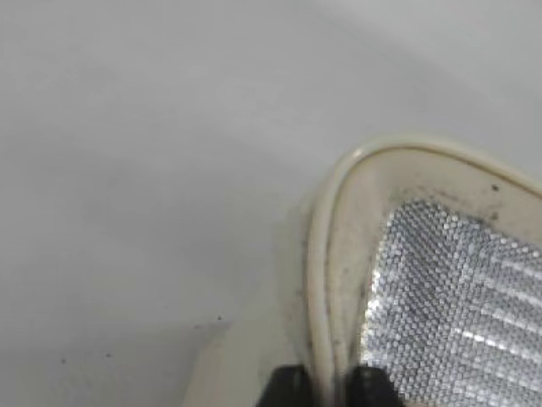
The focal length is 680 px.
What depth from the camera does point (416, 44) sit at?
0.25 meters

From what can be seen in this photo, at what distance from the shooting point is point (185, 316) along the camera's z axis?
0.21m

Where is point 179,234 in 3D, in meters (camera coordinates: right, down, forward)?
(-0.029, 0.010, 0.214)

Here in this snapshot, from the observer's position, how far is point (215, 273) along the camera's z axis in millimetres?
214

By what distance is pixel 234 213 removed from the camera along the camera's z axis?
0.22m

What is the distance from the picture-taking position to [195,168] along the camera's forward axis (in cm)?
22.1

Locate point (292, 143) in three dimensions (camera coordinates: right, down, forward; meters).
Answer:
(0.007, -0.020, 0.230)

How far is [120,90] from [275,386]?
0.14 meters

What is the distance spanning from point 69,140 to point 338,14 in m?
0.10

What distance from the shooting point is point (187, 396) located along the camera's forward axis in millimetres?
202

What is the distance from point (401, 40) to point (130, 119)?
0.10 metres

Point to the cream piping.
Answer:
[317, 240]

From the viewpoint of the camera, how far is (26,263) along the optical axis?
0.667 ft

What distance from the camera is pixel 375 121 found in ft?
0.78

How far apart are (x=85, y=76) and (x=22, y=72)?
18 millimetres
